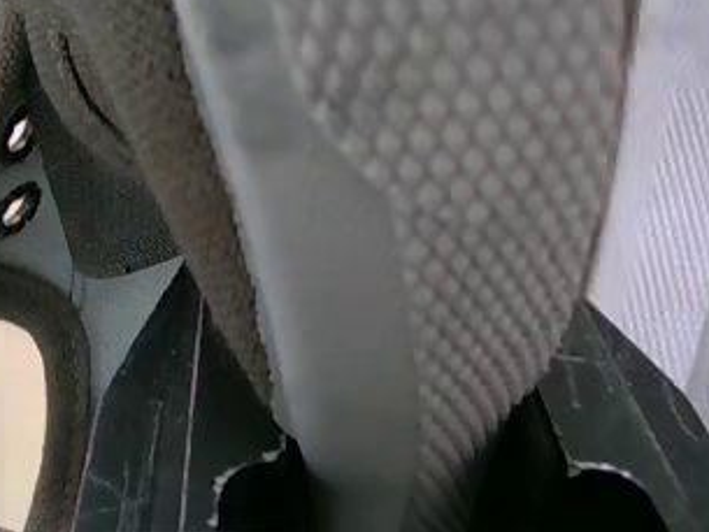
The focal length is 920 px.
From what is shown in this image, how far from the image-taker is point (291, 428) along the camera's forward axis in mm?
62

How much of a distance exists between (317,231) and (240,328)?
0.01 meters

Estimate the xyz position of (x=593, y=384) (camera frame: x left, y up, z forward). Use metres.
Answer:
(-0.017, -0.008, 0.068)

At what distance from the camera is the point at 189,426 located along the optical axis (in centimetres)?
6.3

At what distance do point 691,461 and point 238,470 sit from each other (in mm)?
30

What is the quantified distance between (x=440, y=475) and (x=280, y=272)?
2.0 cm

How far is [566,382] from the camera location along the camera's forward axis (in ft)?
0.22

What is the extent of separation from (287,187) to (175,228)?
1.1cm

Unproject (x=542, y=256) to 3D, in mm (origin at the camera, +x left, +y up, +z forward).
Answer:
(-12, 1, 60)

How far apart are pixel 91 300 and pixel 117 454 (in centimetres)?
7.2

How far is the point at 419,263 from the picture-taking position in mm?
56

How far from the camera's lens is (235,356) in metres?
0.07

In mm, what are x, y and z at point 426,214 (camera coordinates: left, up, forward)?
(-4, 3, 55)

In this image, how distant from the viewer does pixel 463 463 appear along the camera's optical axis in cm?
6.6

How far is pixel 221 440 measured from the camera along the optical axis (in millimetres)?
62

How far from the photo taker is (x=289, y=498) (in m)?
0.06

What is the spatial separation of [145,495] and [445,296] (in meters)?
0.02

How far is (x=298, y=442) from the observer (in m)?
0.06
